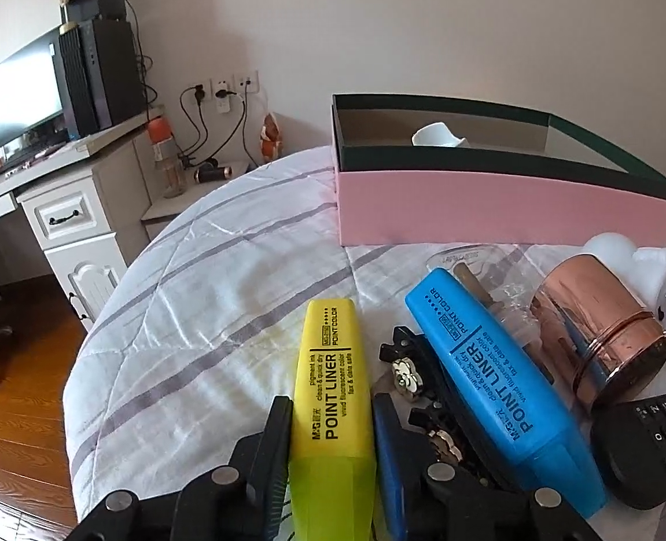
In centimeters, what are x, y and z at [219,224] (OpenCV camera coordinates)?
(-7.8, -3.3, 23.6)

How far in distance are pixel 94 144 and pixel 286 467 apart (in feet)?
3.117

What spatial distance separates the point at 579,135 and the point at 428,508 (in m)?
0.419

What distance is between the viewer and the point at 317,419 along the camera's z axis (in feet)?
0.318

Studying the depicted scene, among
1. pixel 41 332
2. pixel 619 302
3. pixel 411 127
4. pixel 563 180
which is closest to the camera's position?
pixel 619 302

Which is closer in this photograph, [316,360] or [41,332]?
[316,360]

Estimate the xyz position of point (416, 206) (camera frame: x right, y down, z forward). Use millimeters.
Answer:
(47, -37, 196)

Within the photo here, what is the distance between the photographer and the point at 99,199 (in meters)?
0.766

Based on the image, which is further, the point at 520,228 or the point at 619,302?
the point at 520,228

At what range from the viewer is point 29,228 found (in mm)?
1318

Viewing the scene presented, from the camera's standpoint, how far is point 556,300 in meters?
0.120

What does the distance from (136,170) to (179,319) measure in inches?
39.75

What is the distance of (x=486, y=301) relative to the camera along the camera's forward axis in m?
0.144

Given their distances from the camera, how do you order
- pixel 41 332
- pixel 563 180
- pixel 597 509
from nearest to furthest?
pixel 597 509
pixel 563 180
pixel 41 332

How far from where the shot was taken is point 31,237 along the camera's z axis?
134.4 cm

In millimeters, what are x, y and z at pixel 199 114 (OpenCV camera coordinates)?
(-479, -585, 1161)

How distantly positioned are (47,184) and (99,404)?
93.4 centimetres

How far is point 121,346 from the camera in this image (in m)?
0.144

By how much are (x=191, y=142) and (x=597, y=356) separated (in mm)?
1380

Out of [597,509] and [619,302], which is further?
[619,302]

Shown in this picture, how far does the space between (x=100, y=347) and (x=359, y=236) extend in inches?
6.03

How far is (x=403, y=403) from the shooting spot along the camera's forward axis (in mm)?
116

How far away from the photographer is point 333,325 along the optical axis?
13.4cm
